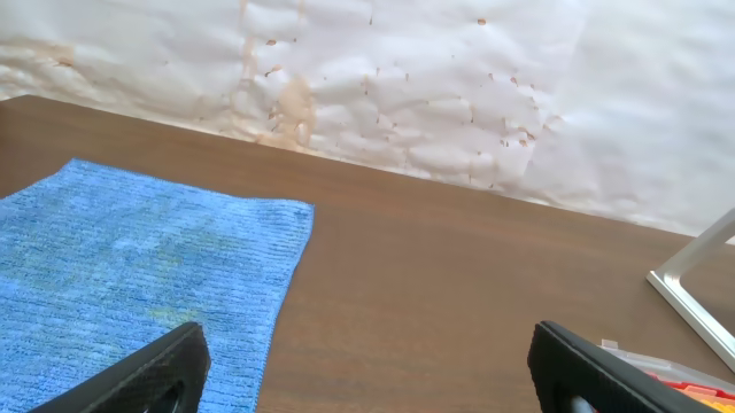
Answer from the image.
The TCP must translate sideways to align with the blue cloth at x=139, y=254, by 21.5 centimetres left.
Along the tool axis, the blue cloth at x=139, y=254 sits beyond the tool tip by 20.0 centimetres.
